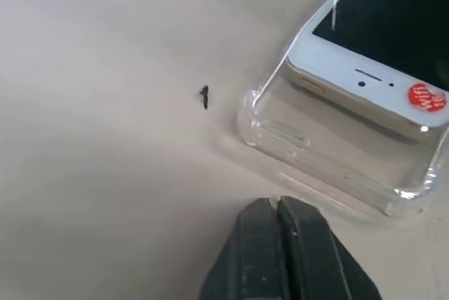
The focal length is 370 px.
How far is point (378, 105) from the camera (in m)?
0.11
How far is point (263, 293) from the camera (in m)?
0.06
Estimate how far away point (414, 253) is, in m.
0.10
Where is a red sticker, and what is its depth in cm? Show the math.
Pixel: (424, 98)
Opposite edges: (409, 89), (443, 107)
Span in the image = sqrt((443 - 409)^2 + (107 - 89)^2) = 38 px
True span: about 1.1 cm
Depth = focal length * true span / span in the image = 370 * 1.1 / 38 = 10.7 cm
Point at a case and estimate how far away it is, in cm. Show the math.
Pixel: (343, 154)
Opposite edges: (245, 94), (440, 169)
Span in the image = sqrt((440 - 245)^2 + (169 - 94)^2) = 209 px
True span: about 6.4 cm
Depth = focal length * true span / span in the image = 370 * 6.4 / 209 = 11.3 cm
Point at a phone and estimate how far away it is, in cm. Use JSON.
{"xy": [395, 49], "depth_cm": 11.6}
